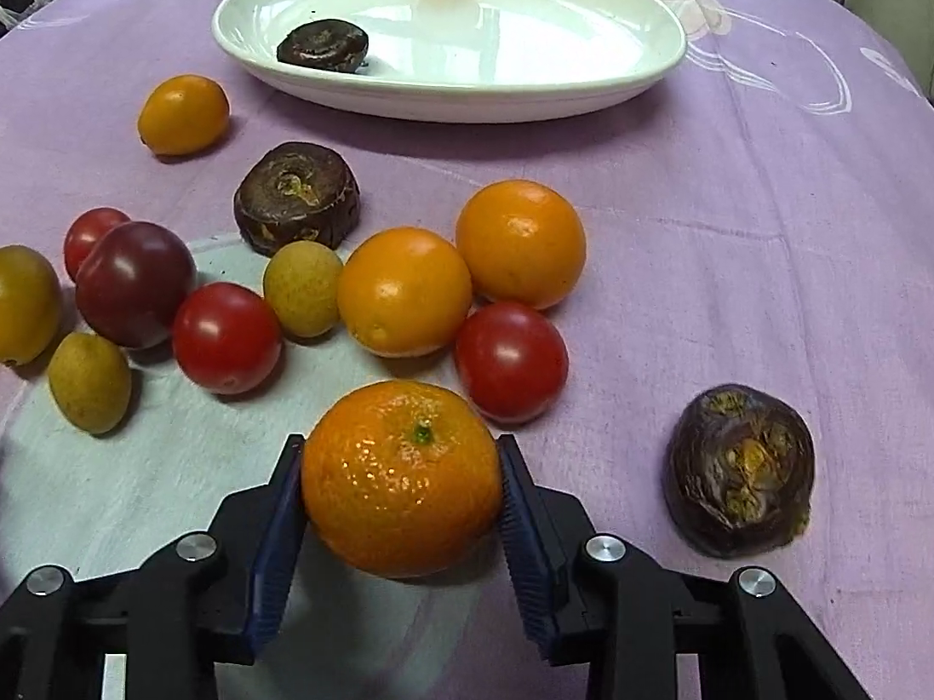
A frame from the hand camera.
Prompt: Is the tangerine small enough across to fit a 20 millimetres opening?
Response: no

Prompt: Which one is deeper in the image, the white plate or the tangerine?
Response: the white plate

Prompt: How far are the white plate @ (570,94) and the tangerine @ (400,476) from each other (mm)? A rough figure will do.
Response: 151 millimetres

